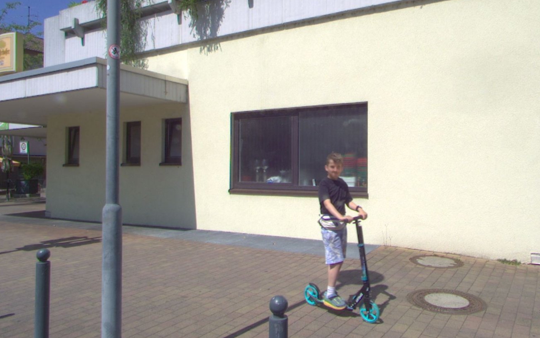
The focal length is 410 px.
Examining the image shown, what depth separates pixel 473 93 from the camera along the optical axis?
581 centimetres

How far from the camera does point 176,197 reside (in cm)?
922

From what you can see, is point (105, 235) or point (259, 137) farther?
point (259, 137)

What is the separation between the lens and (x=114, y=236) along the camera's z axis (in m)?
8.20

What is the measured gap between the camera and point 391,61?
6.51m

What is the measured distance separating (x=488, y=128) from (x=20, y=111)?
1114 cm

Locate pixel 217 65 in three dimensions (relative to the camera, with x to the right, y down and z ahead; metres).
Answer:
(-1.06, -2.07, 8.58)

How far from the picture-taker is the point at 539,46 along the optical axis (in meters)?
5.32

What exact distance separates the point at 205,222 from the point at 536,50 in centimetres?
665

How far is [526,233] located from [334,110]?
3584 millimetres

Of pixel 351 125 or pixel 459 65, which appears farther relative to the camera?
pixel 351 125

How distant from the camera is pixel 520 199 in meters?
5.47

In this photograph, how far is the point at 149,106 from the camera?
971 centimetres

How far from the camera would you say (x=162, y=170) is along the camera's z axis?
925 centimetres

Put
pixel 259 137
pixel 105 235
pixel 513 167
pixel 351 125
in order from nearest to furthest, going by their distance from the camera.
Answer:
pixel 513 167 < pixel 351 125 < pixel 105 235 < pixel 259 137

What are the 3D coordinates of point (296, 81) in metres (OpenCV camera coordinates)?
(0.50, -1.54, 7.48)

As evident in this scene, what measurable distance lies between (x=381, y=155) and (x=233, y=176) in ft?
10.4

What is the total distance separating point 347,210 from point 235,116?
16.2 feet

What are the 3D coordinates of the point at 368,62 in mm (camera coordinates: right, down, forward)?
(1663, -1722, 6716)

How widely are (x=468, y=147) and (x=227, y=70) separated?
4892mm

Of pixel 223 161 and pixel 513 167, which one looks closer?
pixel 513 167

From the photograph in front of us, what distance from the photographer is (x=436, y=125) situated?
6.12 meters

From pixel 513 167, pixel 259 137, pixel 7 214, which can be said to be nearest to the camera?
pixel 513 167
